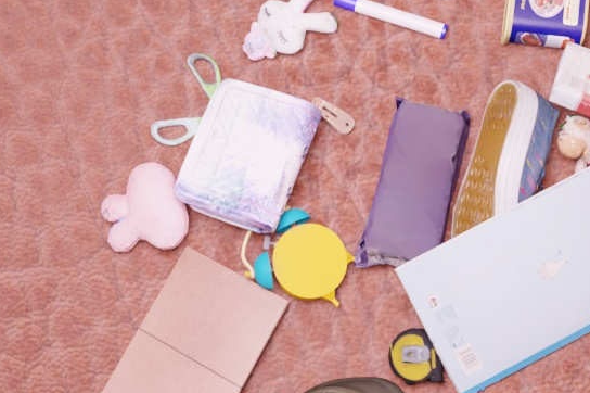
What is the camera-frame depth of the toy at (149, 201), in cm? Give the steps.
Edges: (155, 162), (155, 247)
Actual span across the view: about 10.0 cm
Apparent span = 247 - 162 = 85 px
Focal length: about 1000 px
Depth = focal length * actual span / apparent span = 1000 * 10.0 / 85 = 117.6 cm
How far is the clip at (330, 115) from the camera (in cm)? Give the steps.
Edges: (314, 98), (352, 131)
Actual span across the view: about 6.0 cm
Apparent span = sqrt((352 - 314)^2 + (131 - 98)^2) = 50 px
Depth = focal length * actual span / apparent span = 1000 * 6.0 / 50 = 120.0 cm
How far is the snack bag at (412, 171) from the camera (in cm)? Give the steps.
Edges: (434, 106), (391, 265)
Actual span across the view: about 18.9 cm
Apparent span = sqrt((434 - 391)^2 + (265 - 106)^2) = 165 px
Depth = focal length * actual span / apparent span = 1000 * 18.9 / 165 = 114.5 cm
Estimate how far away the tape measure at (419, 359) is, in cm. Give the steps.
Edges: (415, 328), (415, 384)
Actual span across the view: about 6.2 cm
Apparent span = 384 - 328 = 56 px
Depth = focal length * actual span / apparent span = 1000 * 6.2 / 56 = 110.7 cm
